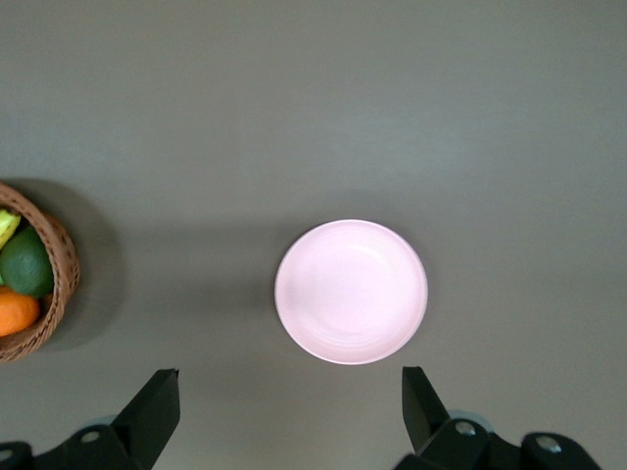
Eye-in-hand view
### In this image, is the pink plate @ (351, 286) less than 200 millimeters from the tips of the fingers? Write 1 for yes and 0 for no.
0

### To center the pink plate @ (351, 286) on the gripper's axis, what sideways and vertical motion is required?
right by 61 millimeters, down by 48 millimeters

